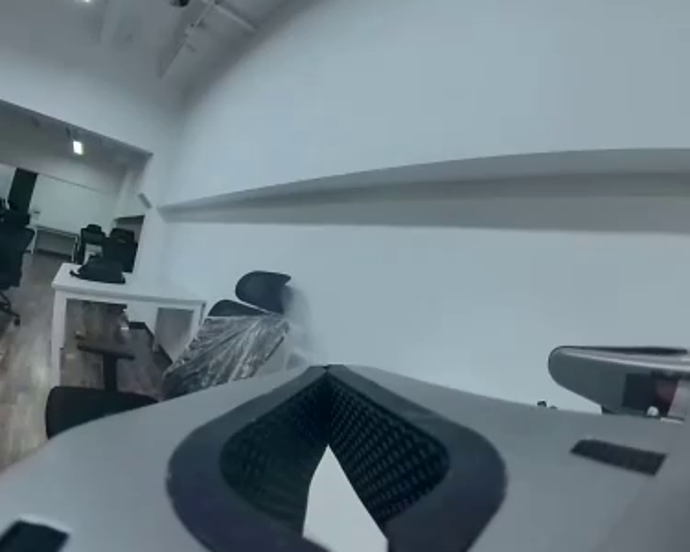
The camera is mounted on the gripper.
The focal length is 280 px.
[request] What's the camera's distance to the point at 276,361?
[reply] Its depth is about 1.050 m.
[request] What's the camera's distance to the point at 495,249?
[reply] Its depth is about 0.800 m.
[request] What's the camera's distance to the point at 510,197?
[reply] Its depth is about 0.778 m.
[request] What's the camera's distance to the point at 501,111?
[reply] Its depth is about 0.646 m.
